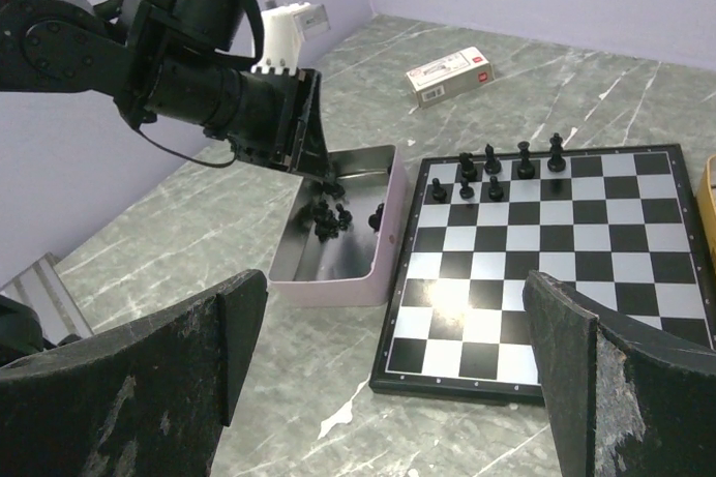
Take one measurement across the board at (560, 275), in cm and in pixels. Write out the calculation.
Real span ≈ 28.0 cm
Endpoints: (395, 283), (712, 269)
Span in pixels = √((712 − 395)² + (283 − 269)²) = 317 px
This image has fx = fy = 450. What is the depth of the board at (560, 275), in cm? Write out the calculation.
Distance from the camera = focal length × real span / span in pixels = 450 × 28.0 / 317 = 39.7 cm
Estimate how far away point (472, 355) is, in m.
0.379
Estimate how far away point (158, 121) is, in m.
0.686
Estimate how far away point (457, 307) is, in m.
0.411
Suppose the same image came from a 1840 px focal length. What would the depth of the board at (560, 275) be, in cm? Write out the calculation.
Distance from the camera = focal length × real span / span in pixels = 1840 × 28.0 / 317 = 162.5 cm
